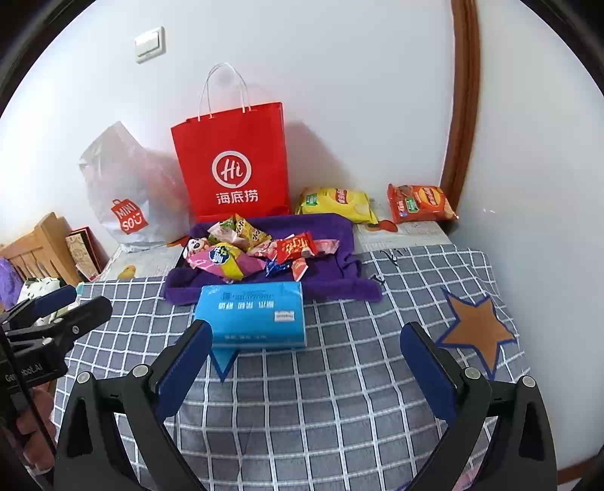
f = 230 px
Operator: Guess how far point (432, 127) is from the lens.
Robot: approximately 493 mm
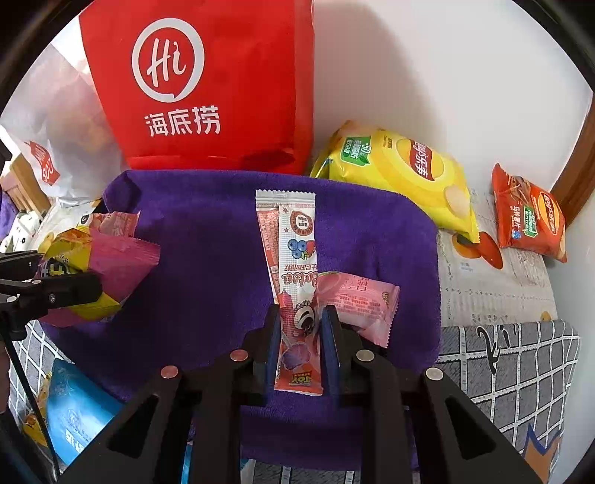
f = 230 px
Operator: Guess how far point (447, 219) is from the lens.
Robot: approximately 190 mm
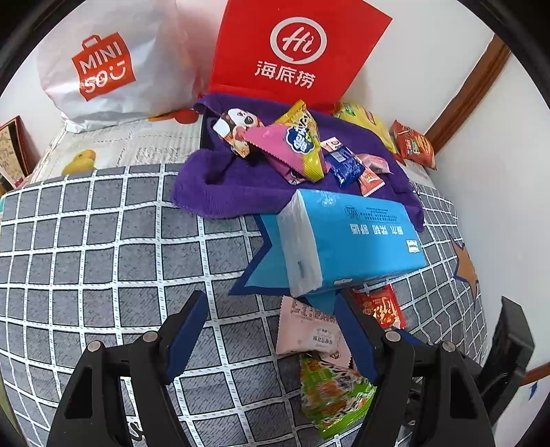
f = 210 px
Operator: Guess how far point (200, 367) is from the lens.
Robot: approximately 137 mm
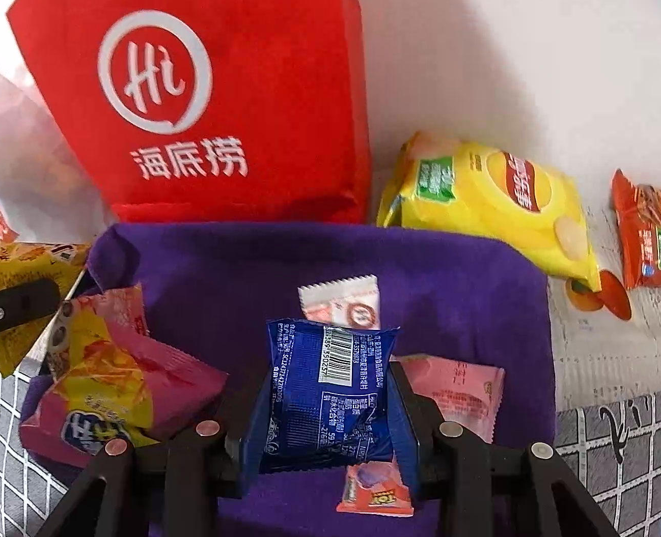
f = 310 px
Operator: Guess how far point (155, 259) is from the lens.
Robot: approximately 239 mm
